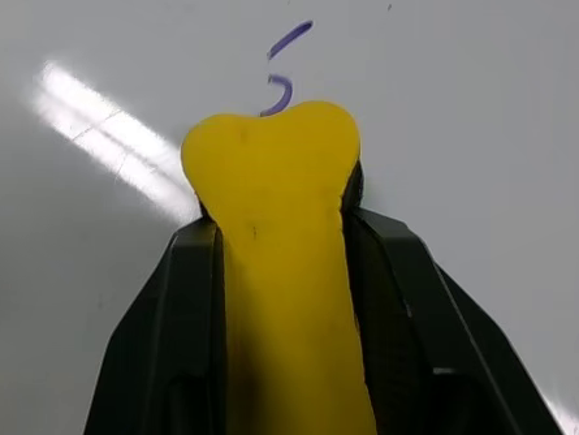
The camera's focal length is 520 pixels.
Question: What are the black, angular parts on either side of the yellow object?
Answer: Gripper fingers

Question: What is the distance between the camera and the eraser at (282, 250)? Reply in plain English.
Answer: It's about 9.2 cm away.

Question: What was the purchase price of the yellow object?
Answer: The photo does not show what the yellow object cost.

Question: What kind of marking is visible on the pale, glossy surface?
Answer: Broken, curved purple strokes

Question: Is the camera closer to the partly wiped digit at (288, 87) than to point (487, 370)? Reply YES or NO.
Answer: NO

